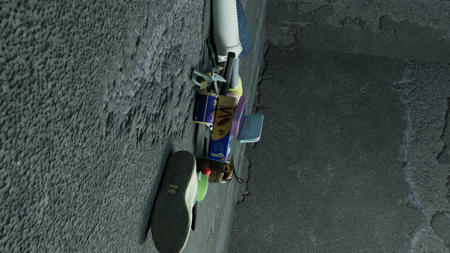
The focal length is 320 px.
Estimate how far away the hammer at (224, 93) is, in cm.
110.7
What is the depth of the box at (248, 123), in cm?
102.5
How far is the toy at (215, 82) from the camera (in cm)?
109.7
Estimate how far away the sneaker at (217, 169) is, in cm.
113.3
